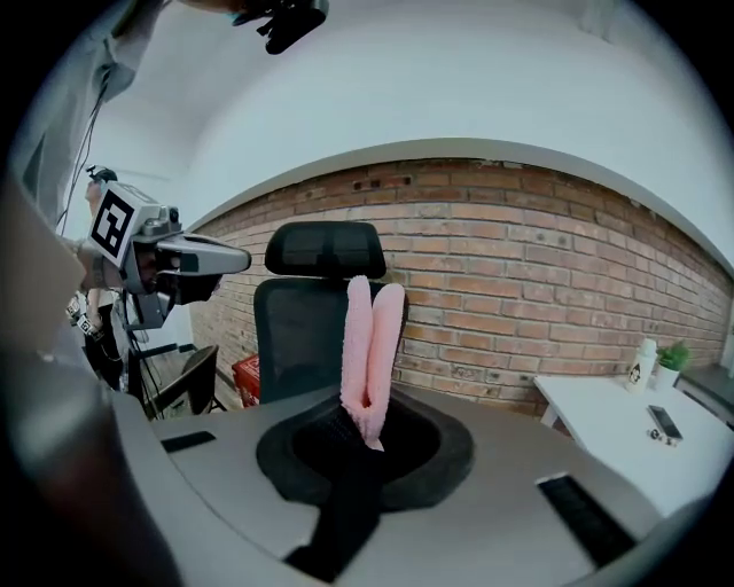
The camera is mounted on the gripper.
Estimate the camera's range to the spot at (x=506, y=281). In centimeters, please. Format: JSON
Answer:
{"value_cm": 49.5}
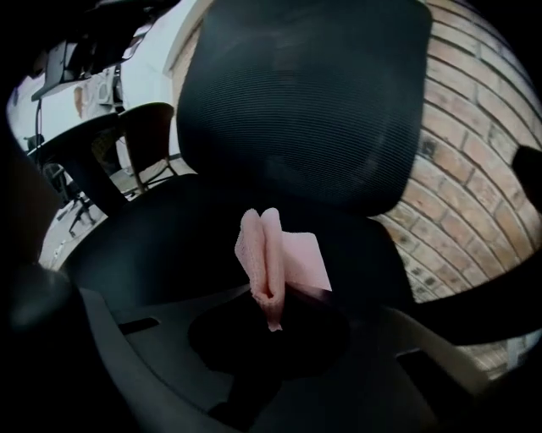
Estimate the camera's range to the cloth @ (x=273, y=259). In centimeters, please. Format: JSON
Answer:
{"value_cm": 10.0}
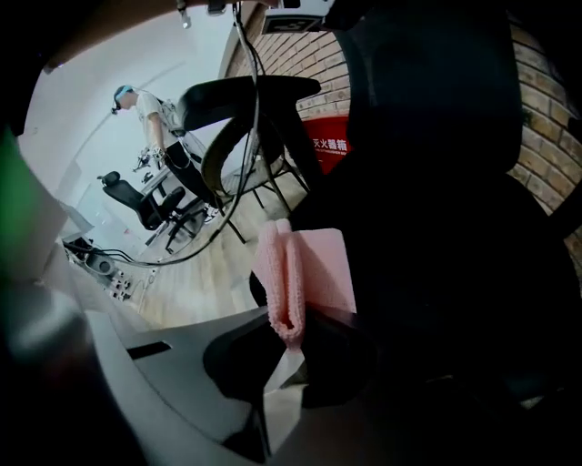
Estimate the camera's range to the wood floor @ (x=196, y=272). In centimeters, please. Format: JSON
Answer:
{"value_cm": 83.6}
